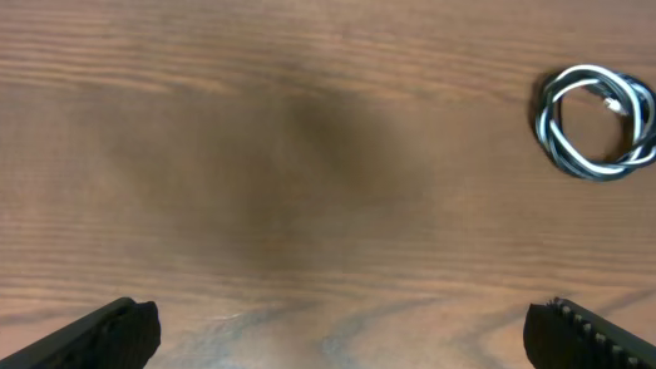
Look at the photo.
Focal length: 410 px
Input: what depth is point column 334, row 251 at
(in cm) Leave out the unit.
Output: 33.5
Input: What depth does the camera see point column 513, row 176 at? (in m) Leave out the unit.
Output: 0.366
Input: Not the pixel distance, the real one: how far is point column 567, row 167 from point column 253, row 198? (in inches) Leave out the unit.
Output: 11.1
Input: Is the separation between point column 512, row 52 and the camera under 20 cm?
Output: no
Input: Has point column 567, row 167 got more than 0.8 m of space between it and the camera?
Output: no
